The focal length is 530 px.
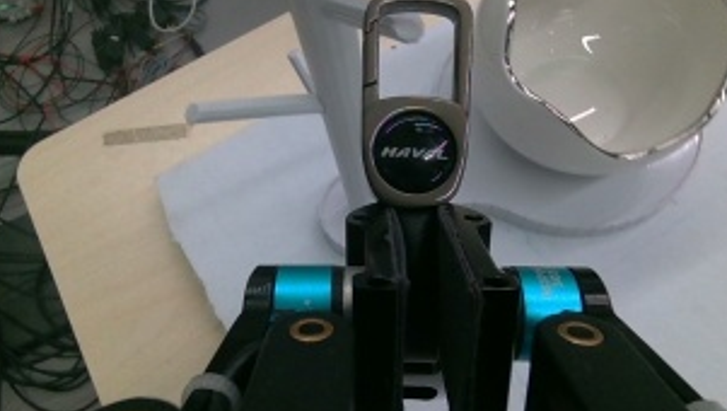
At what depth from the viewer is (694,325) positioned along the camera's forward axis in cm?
29.2

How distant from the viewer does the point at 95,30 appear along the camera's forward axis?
128.4 centimetres

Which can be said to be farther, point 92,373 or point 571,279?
point 92,373

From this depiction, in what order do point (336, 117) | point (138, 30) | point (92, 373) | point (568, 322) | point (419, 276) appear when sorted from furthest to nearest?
point (138, 30) > point (92, 373) > point (336, 117) > point (419, 276) > point (568, 322)

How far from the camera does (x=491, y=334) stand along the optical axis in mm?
80

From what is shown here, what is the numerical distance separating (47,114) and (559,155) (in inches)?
50.58

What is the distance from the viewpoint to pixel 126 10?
128.7 cm

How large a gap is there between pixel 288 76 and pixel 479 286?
342 millimetres

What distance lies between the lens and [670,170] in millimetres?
316

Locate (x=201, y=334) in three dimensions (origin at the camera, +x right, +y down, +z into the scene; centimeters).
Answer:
(-10.1, 8.1, 32.4)

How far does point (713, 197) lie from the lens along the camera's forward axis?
32.1 cm

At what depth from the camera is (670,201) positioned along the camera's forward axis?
0.322 meters

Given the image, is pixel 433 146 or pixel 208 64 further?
pixel 208 64

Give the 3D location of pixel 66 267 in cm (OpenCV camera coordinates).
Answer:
(-20.3, 4.2, 35.5)

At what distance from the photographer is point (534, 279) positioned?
8.6 cm

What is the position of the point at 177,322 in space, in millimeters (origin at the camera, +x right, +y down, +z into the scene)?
(-118, 75, 330)

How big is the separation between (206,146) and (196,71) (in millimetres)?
70

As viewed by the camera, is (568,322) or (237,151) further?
(237,151)

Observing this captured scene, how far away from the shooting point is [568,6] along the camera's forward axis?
0.324m

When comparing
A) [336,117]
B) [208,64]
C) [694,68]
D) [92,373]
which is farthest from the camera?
[208,64]

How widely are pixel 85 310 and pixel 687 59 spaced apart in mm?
398

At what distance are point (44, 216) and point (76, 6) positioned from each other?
1.198 meters

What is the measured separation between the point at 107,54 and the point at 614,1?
122.6cm
